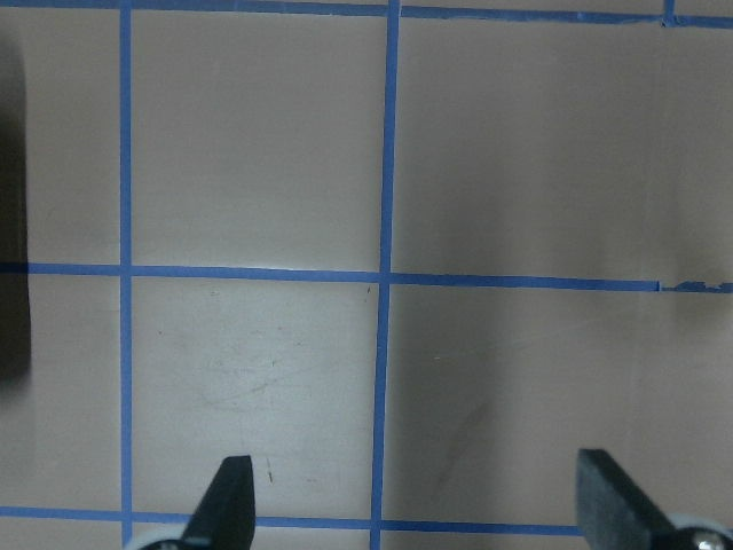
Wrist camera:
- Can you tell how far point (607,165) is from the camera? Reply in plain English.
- It's roughly 476mm from the lens.
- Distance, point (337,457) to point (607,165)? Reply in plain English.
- My estimate is 366mm.
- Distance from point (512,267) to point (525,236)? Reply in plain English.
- Straight line: 30mm.
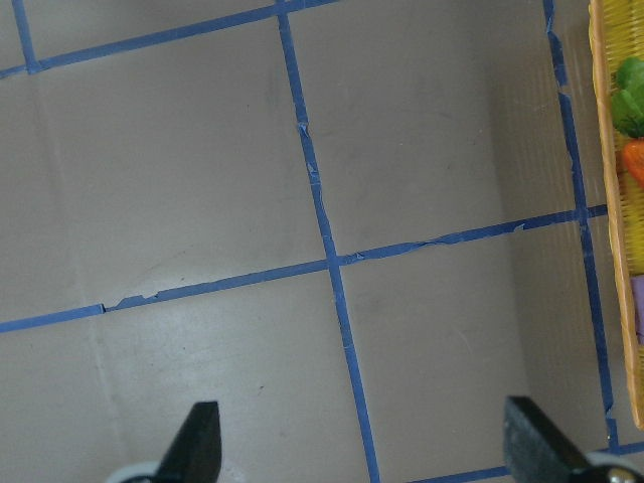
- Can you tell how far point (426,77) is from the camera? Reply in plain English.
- It's roughly 421mm from the lens.
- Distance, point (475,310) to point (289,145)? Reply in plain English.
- My estimate is 235mm.
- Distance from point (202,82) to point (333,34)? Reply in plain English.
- Straight line: 128mm.
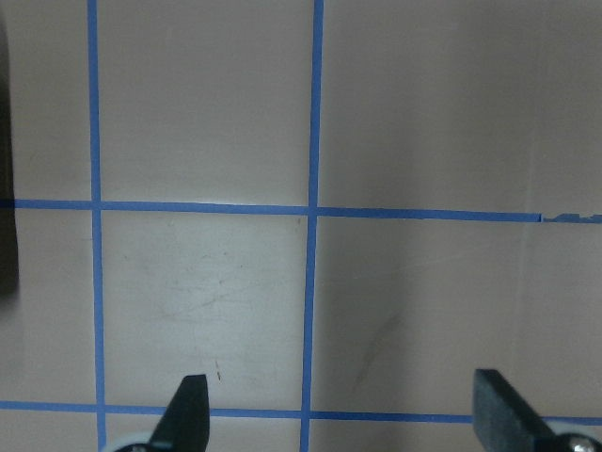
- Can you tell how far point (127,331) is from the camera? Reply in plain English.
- It's roughly 496mm from the lens.
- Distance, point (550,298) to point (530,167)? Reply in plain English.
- My estimate is 150mm.
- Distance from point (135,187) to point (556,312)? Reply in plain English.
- Straight line: 490mm.
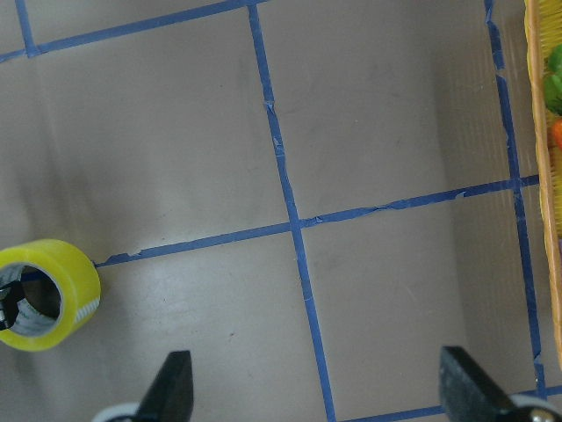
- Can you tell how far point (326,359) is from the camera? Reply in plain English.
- It's roughly 455mm from the lens.
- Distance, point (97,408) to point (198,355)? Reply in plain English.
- My estimate is 141mm.
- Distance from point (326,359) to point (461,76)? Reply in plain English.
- Straight line: 334mm.
